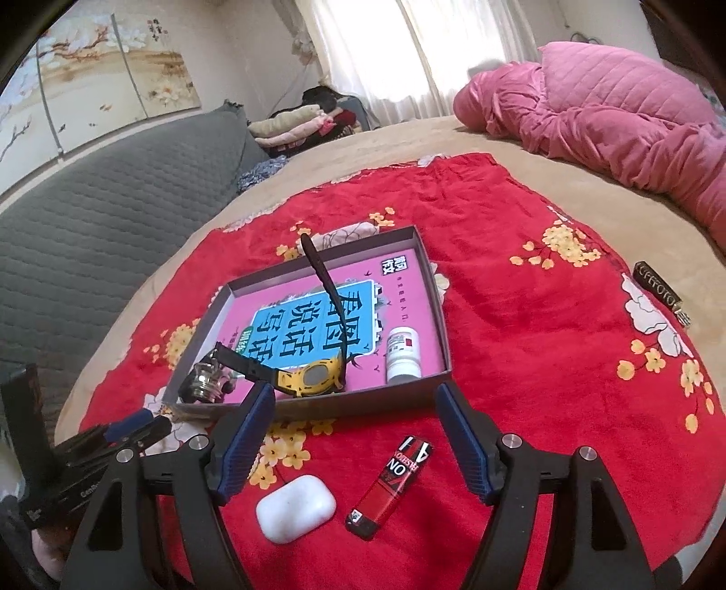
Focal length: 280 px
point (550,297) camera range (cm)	22.7
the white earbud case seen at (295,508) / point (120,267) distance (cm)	92.1
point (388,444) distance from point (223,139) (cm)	173.8
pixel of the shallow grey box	(363,402)
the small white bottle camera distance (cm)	20.3
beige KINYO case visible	False.
